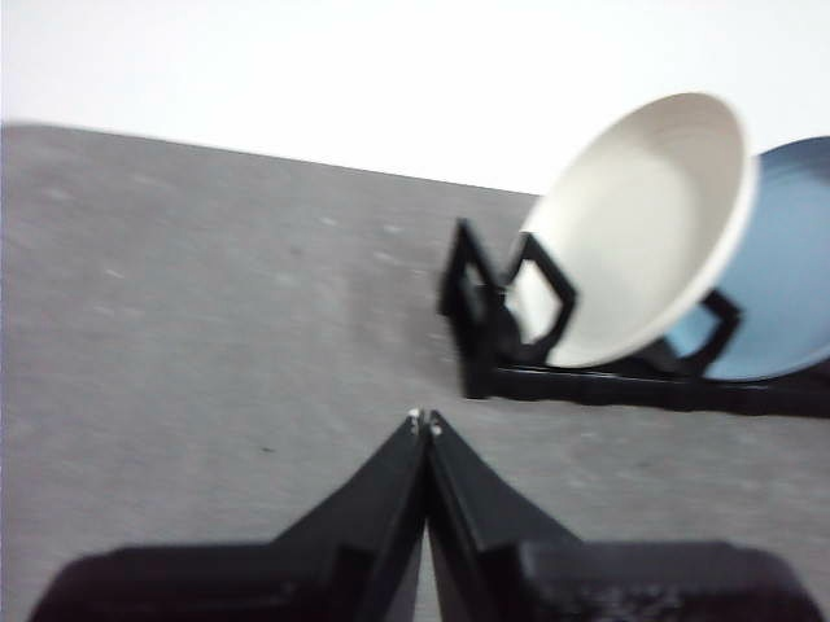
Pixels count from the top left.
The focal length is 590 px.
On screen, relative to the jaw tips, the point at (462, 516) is lower.
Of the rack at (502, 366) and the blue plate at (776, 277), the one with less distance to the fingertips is the rack.
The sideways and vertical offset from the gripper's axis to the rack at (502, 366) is 5.0 cm right and 9.6 cm down.
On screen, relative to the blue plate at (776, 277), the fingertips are lower.
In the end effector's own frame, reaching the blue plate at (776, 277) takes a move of 25.8 cm right, 5.7 cm down and 30.2 cm forward.
